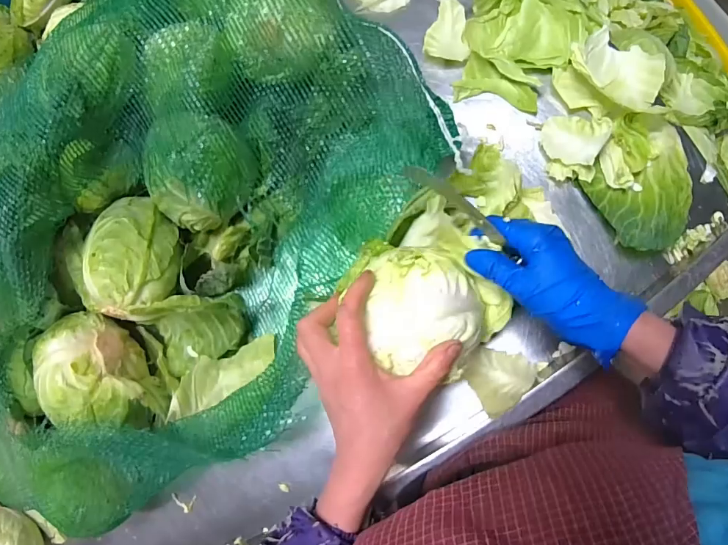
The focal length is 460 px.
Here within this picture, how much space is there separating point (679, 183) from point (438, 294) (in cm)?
29.3

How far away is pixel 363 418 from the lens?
310 millimetres

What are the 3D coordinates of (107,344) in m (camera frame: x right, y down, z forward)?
(-0.258, 0.069, 0.400)

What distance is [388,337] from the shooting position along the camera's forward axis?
33.6 cm

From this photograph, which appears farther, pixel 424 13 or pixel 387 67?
pixel 424 13

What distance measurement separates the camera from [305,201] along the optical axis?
0.438 m

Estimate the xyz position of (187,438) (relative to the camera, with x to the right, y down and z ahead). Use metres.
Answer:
(-0.167, 0.154, 0.384)

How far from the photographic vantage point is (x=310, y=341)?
341 mm

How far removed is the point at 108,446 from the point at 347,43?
0.441 m

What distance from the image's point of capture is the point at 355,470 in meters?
0.302

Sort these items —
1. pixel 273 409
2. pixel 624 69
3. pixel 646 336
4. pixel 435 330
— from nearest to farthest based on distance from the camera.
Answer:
pixel 646 336
pixel 435 330
pixel 273 409
pixel 624 69

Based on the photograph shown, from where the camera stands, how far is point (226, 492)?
45.4cm

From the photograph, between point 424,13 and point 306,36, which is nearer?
point 306,36

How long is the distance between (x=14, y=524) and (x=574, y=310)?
2.469 ft

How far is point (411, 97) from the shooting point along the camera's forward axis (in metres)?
0.393

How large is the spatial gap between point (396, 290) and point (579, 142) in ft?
0.856

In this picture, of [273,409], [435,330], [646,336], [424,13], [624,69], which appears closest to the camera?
[646,336]

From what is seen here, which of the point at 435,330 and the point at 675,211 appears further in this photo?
the point at 675,211

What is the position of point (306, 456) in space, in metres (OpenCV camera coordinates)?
(-0.061, 0.192, 0.445)

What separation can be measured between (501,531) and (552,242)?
0.207 metres

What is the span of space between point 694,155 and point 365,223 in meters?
0.388

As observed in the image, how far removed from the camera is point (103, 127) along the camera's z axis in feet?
1.228

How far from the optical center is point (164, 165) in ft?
1.271
